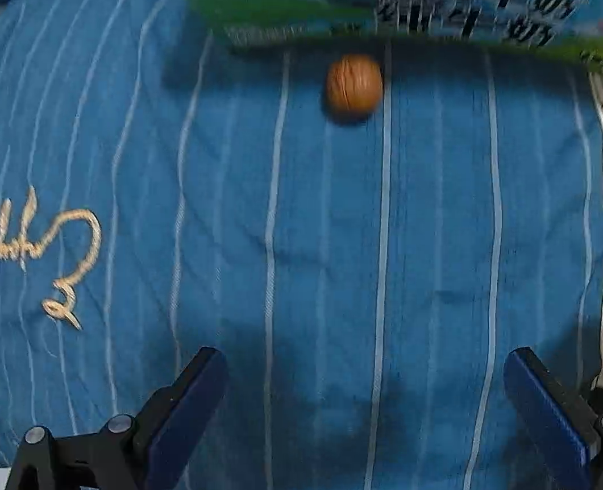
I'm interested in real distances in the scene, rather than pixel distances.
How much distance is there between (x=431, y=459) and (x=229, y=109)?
0.850 feet

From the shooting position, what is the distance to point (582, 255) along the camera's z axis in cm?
16.3

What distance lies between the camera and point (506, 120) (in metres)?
0.18

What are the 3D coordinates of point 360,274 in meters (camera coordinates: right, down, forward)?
(0.033, 0.017, 0.192)

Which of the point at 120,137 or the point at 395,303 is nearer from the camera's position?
the point at 395,303

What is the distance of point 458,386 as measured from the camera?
0.18 metres

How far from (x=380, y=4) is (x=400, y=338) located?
190 millimetres

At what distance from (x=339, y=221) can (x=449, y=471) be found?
0.17 meters

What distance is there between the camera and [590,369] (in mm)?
156

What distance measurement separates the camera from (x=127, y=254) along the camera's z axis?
229 mm

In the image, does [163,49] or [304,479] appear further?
[163,49]

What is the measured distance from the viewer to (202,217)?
216mm

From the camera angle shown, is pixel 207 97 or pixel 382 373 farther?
pixel 207 97

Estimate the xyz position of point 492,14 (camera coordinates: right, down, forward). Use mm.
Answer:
(101, -133, 144)

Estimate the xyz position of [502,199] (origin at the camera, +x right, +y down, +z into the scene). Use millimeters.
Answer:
(115, -27, 177)

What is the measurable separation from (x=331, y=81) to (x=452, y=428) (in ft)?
0.72

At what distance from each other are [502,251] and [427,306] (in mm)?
55

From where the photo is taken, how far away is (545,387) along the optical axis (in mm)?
71

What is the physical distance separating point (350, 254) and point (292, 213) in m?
0.04

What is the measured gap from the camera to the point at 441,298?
182 mm

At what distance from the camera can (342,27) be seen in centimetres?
18.6
